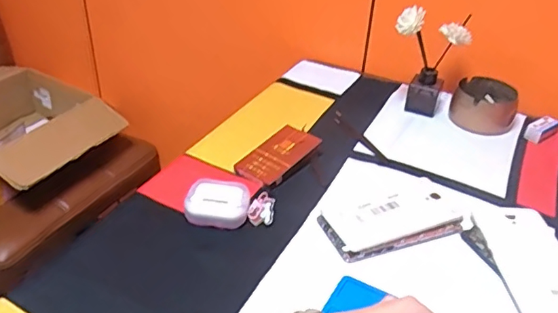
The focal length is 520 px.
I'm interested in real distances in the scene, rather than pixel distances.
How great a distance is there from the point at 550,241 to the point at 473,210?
0.261 ft

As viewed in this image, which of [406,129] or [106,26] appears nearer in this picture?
[406,129]

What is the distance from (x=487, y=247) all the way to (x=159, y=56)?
881mm

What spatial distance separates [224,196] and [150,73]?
735 mm

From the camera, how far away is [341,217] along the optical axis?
54.3cm

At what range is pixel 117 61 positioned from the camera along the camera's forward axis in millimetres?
1193

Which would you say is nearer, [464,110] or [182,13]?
[464,110]

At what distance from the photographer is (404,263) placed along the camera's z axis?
1.668 ft

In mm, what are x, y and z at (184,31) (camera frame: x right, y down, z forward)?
(-210, -280, 1165)

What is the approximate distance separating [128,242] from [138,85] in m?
0.776

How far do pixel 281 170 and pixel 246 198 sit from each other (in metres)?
0.073

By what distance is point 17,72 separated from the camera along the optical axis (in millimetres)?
1205

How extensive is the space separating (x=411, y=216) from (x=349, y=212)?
0.066 metres

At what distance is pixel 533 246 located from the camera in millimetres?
521

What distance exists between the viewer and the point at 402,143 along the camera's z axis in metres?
0.691

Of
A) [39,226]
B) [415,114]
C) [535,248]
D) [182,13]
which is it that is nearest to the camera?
[535,248]

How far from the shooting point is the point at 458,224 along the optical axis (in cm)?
55.3

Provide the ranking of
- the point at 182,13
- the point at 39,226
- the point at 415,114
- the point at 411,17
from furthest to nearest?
the point at 182,13 > the point at 39,226 > the point at 415,114 > the point at 411,17

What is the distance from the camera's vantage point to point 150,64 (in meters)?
1.190

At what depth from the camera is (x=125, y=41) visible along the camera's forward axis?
116.9cm

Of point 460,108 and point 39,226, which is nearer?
point 460,108

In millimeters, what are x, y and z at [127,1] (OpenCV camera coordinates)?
(-323, -333, 1114)

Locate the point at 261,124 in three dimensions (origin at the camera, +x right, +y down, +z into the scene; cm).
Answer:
(-2.4, -4.3, 70.9)
